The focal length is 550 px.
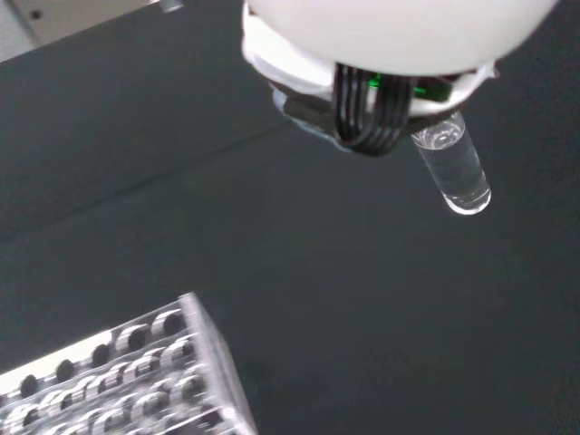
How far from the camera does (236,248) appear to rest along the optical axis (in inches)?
18.54

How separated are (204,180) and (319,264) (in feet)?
0.51

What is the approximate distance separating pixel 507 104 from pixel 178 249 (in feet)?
1.09

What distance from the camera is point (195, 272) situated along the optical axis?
46.3 centimetres

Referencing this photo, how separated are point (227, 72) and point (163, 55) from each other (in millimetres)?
99

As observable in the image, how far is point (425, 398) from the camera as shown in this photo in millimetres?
365

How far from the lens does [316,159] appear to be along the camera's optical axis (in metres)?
0.52

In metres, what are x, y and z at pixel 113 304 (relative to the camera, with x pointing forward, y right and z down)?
(0.457, -0.147, 0.070)

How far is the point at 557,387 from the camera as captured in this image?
356 mm

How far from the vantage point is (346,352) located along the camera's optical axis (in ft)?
1.29

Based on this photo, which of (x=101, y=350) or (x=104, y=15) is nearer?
(x=101, y=350)

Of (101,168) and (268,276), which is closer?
(268,276)

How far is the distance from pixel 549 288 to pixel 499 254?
43 millimetres

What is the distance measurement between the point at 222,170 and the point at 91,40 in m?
0.33

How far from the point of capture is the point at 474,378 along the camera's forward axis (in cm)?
36.8

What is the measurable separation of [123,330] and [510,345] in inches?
10.13

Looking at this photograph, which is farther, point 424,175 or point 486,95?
point 486,95

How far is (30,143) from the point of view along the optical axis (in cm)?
61.2

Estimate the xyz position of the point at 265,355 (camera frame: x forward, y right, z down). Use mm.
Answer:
(404, -20, 100)

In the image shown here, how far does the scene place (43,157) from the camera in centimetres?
59.3

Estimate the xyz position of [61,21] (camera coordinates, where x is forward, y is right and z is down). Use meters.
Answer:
(1.558, -0.645, -0.550)

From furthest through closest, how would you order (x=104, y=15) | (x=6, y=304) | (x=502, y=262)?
(x=104, y=15), (x=6, y=304), (x=502, y=262)

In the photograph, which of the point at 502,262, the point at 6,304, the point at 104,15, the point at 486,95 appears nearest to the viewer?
the point at 502,262
